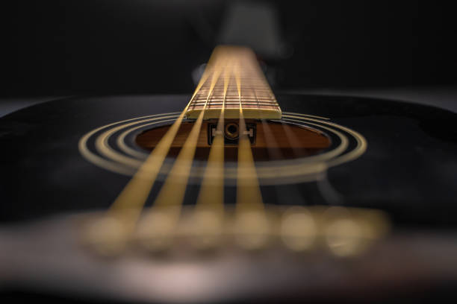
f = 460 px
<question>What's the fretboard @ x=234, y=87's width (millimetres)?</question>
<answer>My estimate is 50 millimetres.</answer>
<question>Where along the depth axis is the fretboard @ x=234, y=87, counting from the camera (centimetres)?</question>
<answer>The camera is 29.5 centimetres from the fretboard @ x=234, y=87.</answer>
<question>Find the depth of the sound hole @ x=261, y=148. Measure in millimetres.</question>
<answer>It's 246 millimetres away.</answer>
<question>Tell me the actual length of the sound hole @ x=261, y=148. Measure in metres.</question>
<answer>That's around 0.104 metres.</answer>
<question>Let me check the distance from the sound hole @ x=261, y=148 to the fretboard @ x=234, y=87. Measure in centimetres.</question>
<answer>Looks like 6.5 centimetres.</answer>
